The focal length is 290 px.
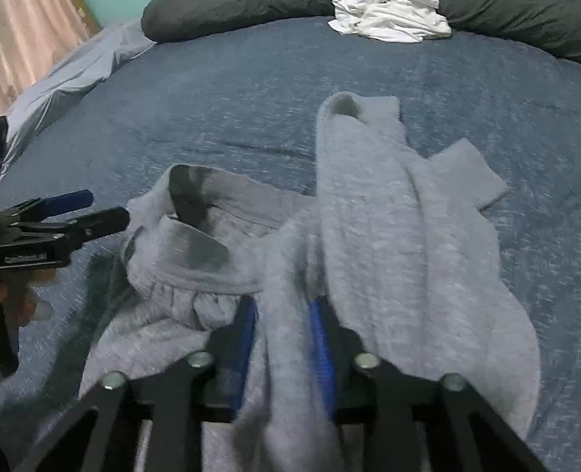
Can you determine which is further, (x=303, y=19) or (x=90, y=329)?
(x=303, y=19)

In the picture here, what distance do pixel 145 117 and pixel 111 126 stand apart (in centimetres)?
11.5

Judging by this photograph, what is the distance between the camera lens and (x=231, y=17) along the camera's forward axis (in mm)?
686

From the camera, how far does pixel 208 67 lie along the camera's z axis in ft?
1.91

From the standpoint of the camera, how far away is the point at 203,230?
0.26 m

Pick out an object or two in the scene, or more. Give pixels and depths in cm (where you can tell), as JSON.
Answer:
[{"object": "grey sweatpants", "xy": [384, 247], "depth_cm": 14.9}, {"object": "grey pillow", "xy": [521, 1]}]

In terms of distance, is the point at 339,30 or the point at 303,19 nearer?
the point at 339,30

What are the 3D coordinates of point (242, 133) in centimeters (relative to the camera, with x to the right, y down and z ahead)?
(-6.6, -14.1, 37.7)

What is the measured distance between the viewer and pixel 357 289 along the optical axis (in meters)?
0.14

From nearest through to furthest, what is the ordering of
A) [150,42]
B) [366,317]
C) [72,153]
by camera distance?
[366,317] < [72,153] < [150,42]

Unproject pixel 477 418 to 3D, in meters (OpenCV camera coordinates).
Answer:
(0.048, 0.046, 0.051)

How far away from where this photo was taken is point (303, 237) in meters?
0.17

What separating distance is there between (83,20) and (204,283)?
2073mm

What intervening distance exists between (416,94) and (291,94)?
7.60 inches

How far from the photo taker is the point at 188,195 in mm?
260

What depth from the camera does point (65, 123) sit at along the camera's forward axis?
0.66 m

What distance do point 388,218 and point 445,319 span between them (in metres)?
0.07

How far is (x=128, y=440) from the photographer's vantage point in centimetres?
5.1
